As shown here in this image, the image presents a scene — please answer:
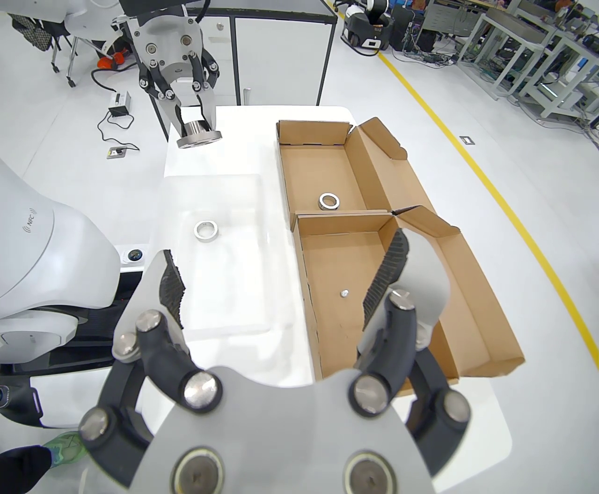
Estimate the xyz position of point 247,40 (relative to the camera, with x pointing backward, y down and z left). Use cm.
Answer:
(-80.9, -73.4, 15.5)

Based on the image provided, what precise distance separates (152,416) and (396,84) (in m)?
3.322

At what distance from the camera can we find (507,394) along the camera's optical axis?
3.339 ft

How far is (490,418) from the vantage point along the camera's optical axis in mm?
365

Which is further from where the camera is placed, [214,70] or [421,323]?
[214,70]

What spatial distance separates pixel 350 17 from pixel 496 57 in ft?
7.541

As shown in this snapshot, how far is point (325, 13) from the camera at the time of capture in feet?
2.536

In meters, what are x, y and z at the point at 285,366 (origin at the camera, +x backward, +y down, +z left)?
(-0.375, 0.215, 0.008)

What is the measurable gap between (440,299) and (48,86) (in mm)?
3444

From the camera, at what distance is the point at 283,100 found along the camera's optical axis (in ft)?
3.338

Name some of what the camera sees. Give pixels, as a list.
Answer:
- loose ring (206, 232)
- clear tray (224, 299)

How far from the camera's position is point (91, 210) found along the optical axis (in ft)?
4.361

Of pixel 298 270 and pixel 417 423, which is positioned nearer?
pixel 417 423

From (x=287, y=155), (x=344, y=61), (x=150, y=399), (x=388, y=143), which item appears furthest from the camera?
(x=344, y=61)

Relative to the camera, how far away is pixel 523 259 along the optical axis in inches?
55.09

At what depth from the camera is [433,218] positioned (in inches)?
20.19

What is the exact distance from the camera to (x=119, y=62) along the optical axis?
2.212 metres

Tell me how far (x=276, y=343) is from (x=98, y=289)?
347 mm
